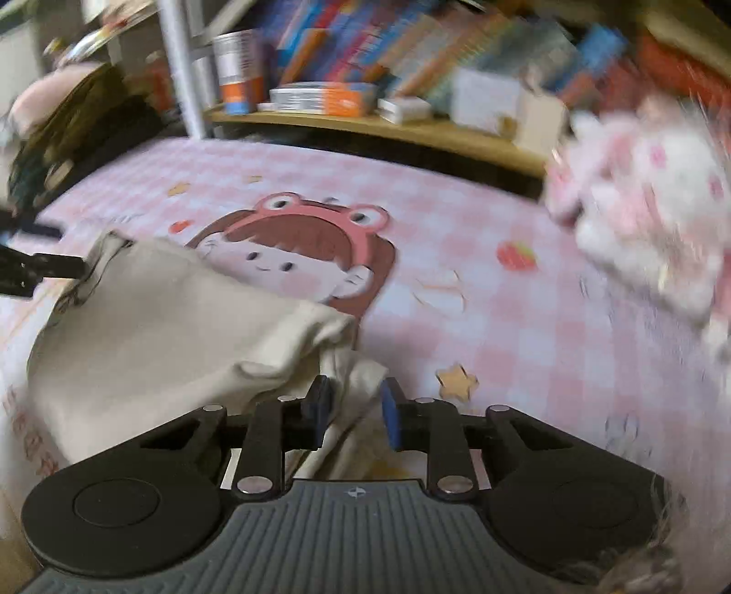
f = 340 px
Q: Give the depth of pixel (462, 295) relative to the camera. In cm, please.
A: 23.3 cm
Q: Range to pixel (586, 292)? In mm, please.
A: 228 mm
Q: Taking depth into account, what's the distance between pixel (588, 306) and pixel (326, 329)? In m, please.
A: 0.201 m
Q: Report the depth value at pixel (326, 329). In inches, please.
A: 6.4 in
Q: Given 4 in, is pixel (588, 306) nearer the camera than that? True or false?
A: False
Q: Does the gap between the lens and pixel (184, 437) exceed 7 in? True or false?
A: False
